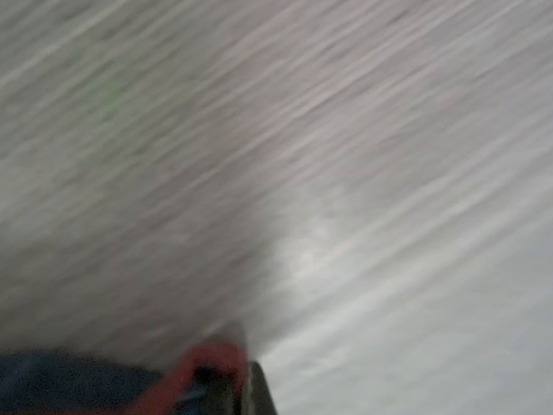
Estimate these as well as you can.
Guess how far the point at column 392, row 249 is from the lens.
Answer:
Roughly 9.9 cm.
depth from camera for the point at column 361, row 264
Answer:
Roughly 9.9 cm.
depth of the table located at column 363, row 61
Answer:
Roughly 7.9 cm.
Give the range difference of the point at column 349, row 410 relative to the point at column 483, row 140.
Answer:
Roughly 2.5 cm.
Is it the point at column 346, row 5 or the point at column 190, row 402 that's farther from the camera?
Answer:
The point at column 190, row 402.
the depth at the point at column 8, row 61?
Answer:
Roughly 6.5 cm.
